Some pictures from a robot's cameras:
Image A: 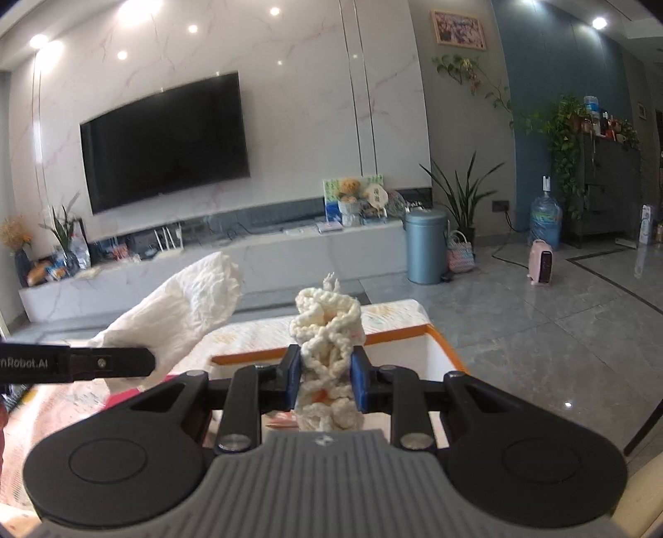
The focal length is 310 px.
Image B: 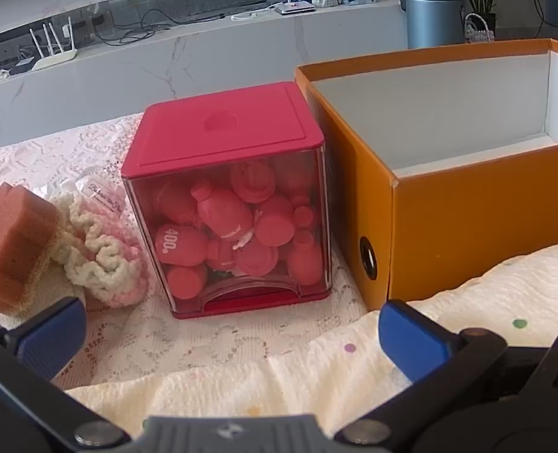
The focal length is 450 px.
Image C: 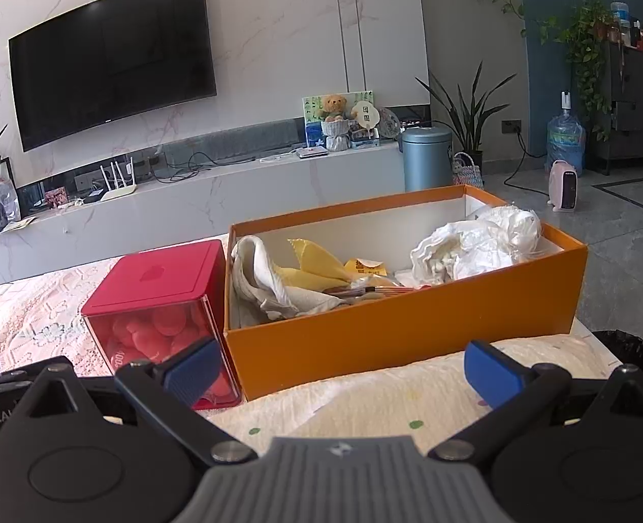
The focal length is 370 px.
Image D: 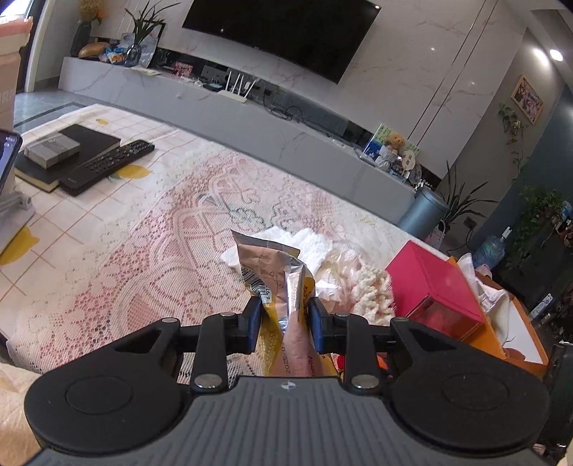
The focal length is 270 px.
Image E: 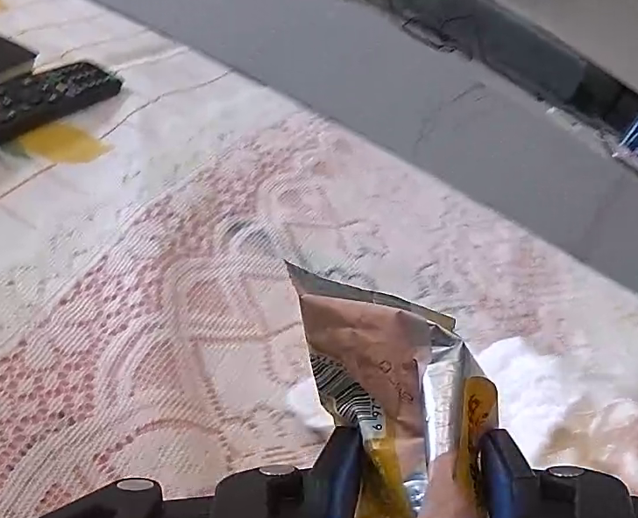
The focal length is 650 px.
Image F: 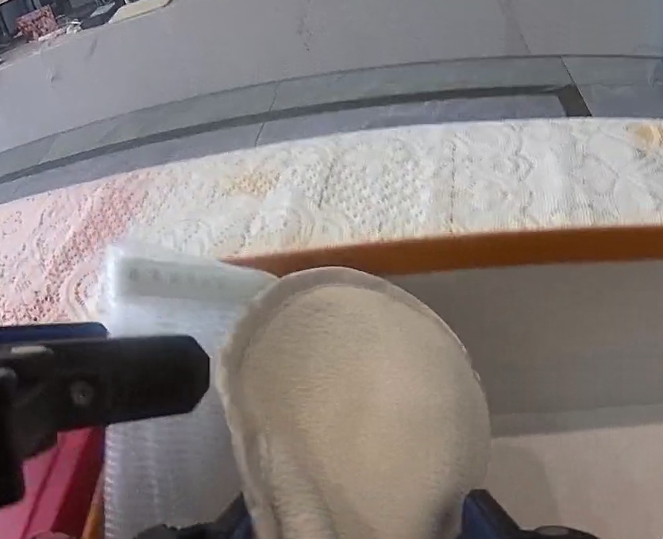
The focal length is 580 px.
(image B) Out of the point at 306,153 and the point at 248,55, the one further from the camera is the point at 248,55.
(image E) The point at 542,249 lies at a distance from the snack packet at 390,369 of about 1.6 ft.
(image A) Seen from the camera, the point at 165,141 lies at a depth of 5.3 ft.
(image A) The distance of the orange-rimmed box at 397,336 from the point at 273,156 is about 5.6 ft.
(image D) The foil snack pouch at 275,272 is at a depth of 0.5 ft.
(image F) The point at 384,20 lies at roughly 4.9 ft from the camera.
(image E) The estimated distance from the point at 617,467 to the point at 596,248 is 5.3 ft.
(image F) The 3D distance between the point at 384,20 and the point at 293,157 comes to 3.8 ft.
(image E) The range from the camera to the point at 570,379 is 1.0 ft.
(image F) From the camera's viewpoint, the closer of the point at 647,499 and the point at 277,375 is the point at 277,375.
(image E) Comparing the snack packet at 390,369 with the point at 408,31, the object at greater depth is the point at 408,31.
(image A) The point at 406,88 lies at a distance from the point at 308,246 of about 4.0 ft.
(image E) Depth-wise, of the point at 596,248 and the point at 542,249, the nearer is the point at 542,249.
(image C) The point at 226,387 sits 1.0 ft from the camera.
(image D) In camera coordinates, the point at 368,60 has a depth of 5.0 ft.
